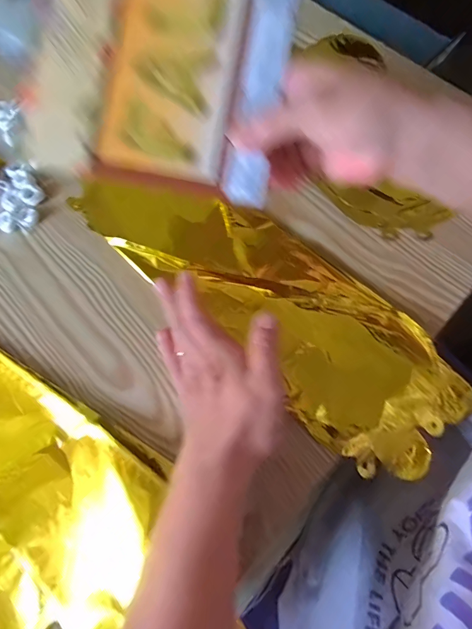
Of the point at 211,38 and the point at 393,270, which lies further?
the point at 393,270

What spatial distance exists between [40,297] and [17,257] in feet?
0.172

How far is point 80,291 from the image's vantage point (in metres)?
0.356

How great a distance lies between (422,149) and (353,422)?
0.711 ft

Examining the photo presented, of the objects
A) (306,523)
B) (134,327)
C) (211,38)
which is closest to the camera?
(211,38)

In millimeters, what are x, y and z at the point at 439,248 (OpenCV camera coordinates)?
(205, -68, 366)

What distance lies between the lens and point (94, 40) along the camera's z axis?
0.220 m

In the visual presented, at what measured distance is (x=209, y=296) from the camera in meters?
0.340

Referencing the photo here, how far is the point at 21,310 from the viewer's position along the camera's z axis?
35.1 centimetres

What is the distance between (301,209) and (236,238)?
80mm

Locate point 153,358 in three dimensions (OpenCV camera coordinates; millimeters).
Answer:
(-73, 37, 338)

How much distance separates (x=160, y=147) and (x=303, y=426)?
0.242 meters

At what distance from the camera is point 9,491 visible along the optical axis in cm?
29.9

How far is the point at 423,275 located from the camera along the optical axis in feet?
1.174

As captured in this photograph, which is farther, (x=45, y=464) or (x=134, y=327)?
(x=134, y=327)

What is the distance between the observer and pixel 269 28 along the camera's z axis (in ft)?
0.730

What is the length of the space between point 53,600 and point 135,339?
190 millimetres

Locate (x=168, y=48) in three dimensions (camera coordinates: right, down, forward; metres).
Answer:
(-0.043, -0.169, 0.220)

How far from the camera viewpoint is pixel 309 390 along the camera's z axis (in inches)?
12.86

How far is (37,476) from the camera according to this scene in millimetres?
300

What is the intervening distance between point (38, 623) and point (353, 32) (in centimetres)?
67.3

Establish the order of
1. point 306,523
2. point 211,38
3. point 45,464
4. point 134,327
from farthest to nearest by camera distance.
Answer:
point 306,523 → point 134,327 → point 45,464 → point 211,38
